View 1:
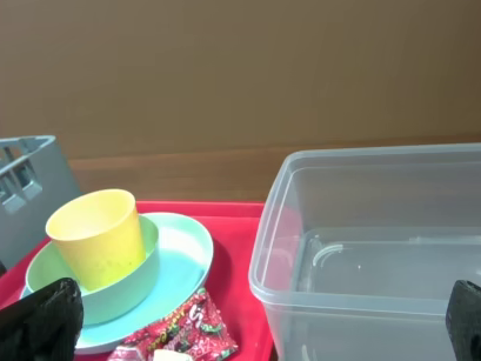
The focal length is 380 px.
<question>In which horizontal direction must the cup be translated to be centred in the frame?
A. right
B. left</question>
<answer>A.</answer>
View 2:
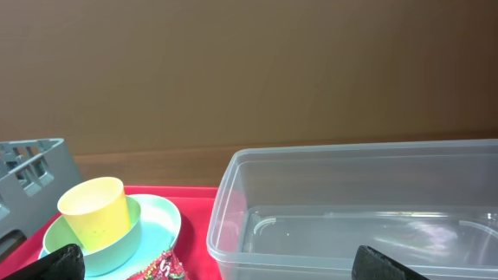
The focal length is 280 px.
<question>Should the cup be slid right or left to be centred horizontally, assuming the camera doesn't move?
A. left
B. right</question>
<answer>B.</answer>
